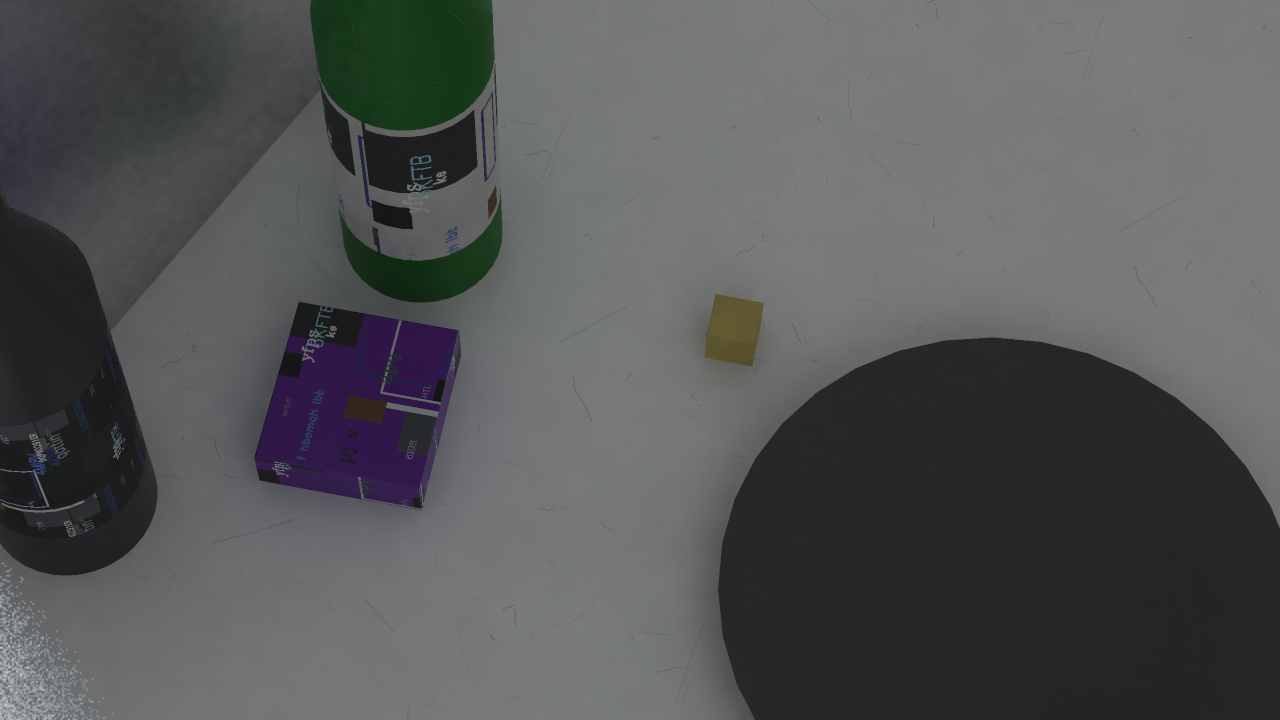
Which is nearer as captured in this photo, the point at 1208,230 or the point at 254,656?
the point at 254,656

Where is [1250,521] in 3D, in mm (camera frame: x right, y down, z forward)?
(272, 72, 1220)

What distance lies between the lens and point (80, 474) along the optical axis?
1141 millimetres

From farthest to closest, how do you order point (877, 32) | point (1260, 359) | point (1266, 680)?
1. point (877, 32)
2. point (1260, 359)
3. point (1266, 680)

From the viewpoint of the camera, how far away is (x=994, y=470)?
1.249 m

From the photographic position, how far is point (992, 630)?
3.977 ft

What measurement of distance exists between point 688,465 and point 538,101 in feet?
0.689

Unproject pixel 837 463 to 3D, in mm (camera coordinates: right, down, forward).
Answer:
(89, 47, 1239)

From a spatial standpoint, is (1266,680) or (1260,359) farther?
(1260,359)

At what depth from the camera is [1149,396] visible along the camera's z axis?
4.089 feet

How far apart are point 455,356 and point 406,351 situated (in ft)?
0.078

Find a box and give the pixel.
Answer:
[359, 406]

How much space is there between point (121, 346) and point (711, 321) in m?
0.275

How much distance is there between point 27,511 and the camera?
1.159 metres

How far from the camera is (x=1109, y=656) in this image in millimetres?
1208

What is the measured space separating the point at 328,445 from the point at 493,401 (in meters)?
0.085

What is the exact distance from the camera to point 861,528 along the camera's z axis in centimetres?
123.4

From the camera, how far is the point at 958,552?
4.033 ft
